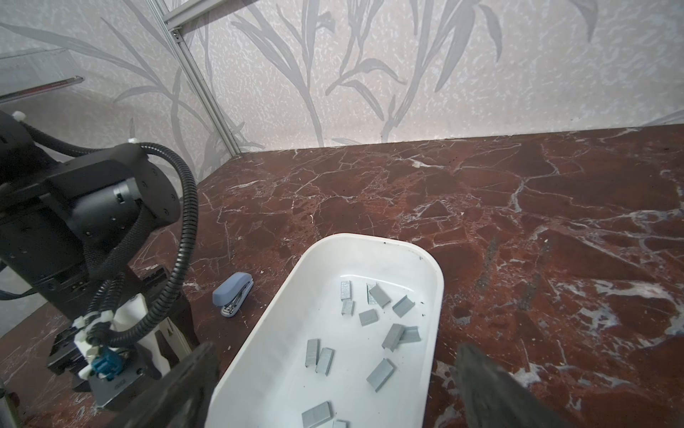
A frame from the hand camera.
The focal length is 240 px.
A grasp on the small blue stapler requires a jaw opening of about 4 centimeters.
Between the small blue stapler and the white tray, the more distant from the lens is the small blue stapler.
